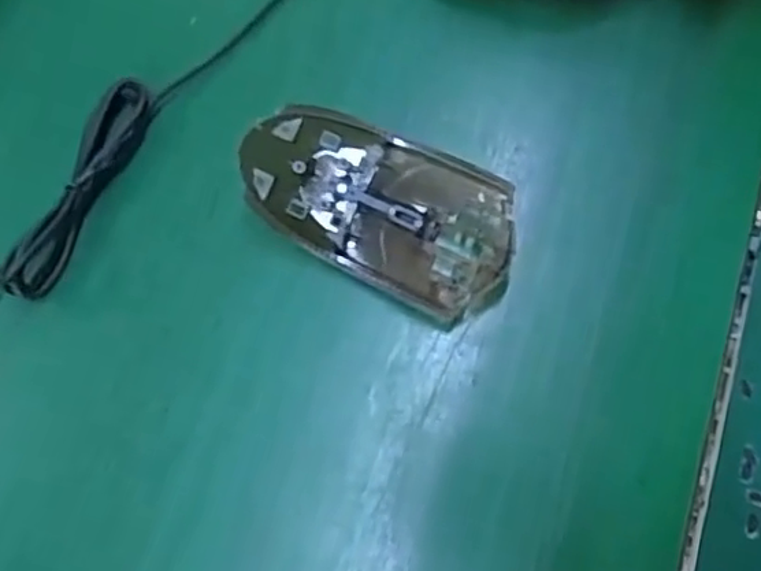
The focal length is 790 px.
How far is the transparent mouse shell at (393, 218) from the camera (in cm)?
32.1
